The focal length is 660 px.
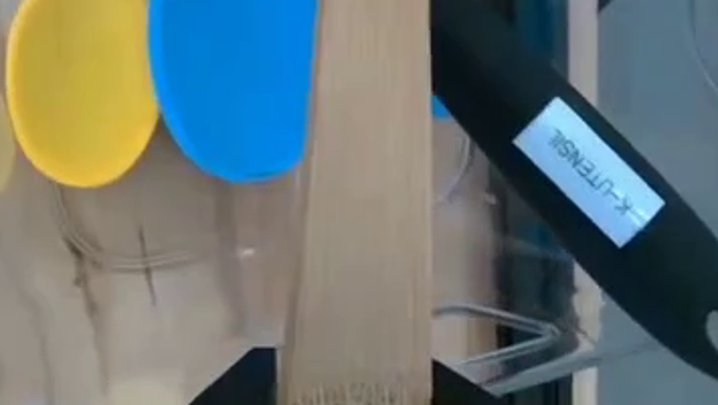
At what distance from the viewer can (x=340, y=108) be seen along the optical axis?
98mm

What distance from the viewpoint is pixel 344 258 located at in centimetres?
8.8

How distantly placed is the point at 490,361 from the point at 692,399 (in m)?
1.454

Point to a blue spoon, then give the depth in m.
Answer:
[231, 37], 0.183 m

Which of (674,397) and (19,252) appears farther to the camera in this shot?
(674,397)

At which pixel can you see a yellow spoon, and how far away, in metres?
(81, 84), 0.182 metres

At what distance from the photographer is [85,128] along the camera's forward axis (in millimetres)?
184

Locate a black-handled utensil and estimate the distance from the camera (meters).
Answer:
[599,181], 0.133 meters

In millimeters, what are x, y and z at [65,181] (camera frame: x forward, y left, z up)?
(184, 85, 6)

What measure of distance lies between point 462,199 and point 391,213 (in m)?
0.159

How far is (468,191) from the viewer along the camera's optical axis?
0.249 meters

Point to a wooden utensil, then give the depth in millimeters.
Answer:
[363, 138], 97 millimeters

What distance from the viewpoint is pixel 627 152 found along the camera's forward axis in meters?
0.137

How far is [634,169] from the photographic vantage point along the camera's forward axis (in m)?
0.136

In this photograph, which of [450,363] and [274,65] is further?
[450,363]

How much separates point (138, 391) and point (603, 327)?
179 mm

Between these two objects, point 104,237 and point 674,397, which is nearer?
point 104,237

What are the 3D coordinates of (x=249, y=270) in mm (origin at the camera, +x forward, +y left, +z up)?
(223, 38, -23)

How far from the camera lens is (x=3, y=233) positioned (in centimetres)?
19.4

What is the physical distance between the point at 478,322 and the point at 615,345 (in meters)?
0.063

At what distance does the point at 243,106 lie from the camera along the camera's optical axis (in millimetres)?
193
